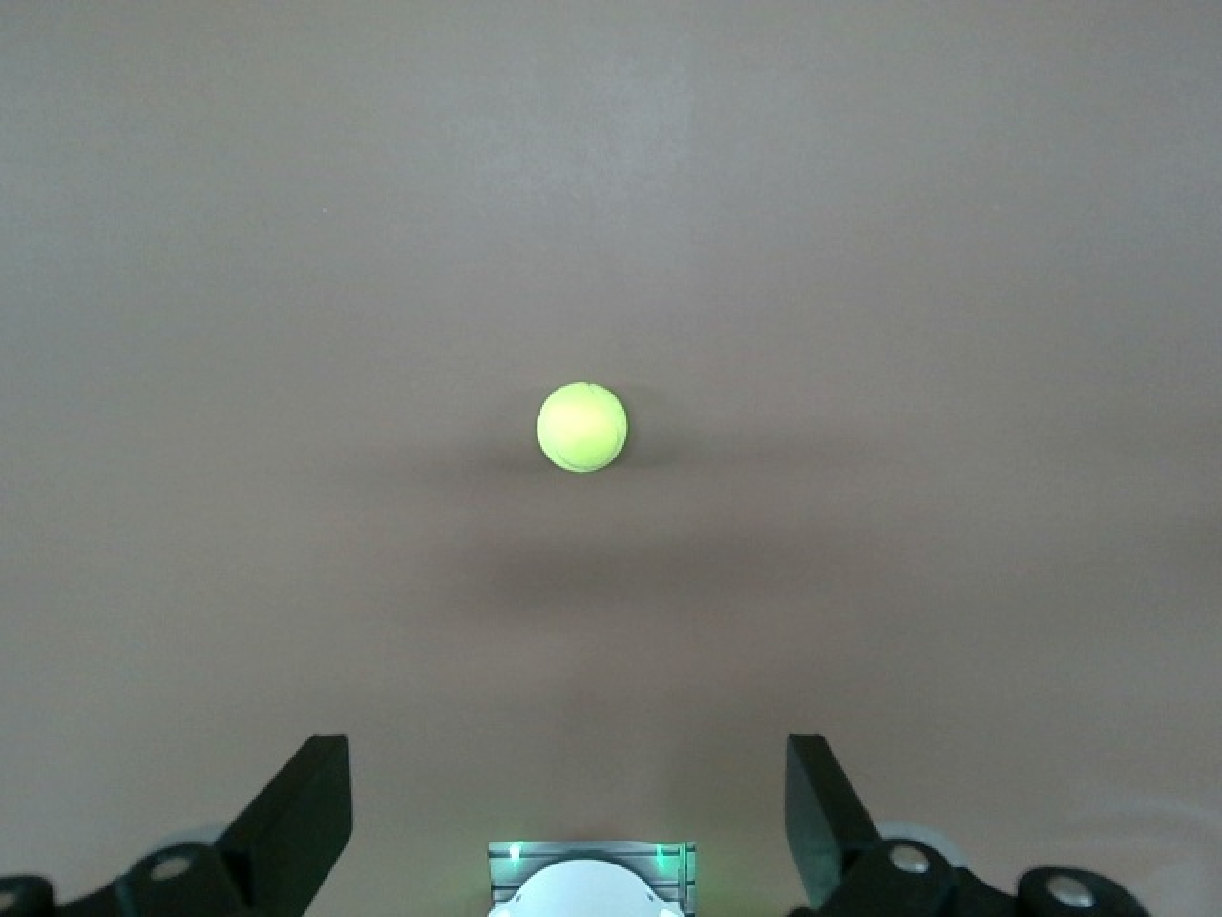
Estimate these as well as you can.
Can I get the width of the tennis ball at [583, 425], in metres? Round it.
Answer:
0.07 m
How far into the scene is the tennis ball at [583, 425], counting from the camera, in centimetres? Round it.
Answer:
52 cm
